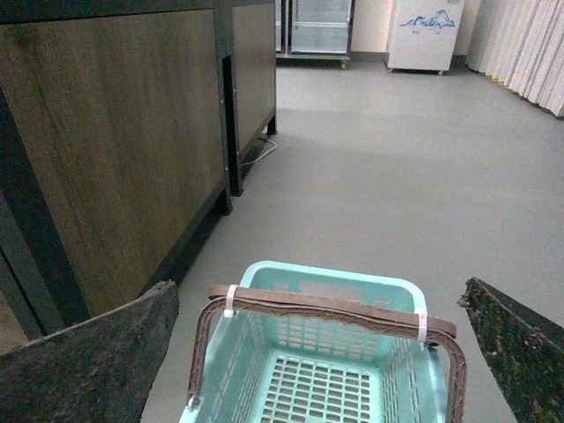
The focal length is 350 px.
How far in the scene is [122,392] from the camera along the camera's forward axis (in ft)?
0.248

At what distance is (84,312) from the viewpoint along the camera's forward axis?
1.620 ft

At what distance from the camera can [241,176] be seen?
4.050ft

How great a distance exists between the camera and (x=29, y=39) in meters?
0.377

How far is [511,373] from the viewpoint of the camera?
8.2cm

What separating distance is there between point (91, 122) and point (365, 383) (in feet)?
1.980

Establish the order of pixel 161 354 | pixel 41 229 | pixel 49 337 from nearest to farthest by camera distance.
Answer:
pixel 49 337, pixel 161 354, pixel 41 229

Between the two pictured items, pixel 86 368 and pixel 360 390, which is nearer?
pixel 86 368

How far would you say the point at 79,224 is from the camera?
473 mm

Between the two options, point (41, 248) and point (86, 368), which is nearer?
point (86, 368)

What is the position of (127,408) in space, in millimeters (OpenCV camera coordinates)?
(-34, 43, 77)

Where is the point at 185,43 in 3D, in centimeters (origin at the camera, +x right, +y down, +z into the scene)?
(-20.3, -36.5, 73.8)

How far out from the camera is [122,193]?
0.564m

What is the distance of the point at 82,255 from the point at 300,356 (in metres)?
0.415

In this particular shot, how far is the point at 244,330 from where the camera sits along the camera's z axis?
0.532 metres

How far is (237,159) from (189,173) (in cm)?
31.1

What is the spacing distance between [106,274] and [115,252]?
0.121 ft

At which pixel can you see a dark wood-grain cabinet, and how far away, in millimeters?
[115, 150], 539 millimeters
